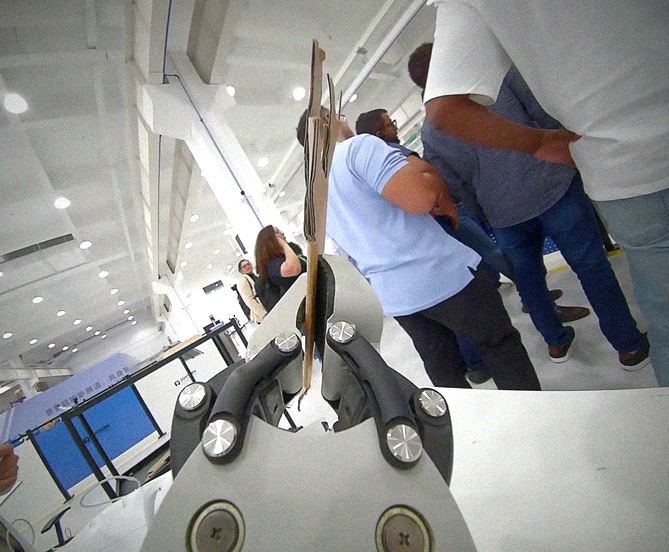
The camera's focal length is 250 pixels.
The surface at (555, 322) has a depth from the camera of 1.2 meters.
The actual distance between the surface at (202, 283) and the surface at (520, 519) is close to 6.5 meters.
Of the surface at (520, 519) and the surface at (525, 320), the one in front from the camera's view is the surface at (520, 519).
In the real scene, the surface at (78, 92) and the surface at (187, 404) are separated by 4.0 meters, point to point.
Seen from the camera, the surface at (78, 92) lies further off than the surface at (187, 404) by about 2.4 meters.
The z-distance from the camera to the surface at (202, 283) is 6.0 meters.
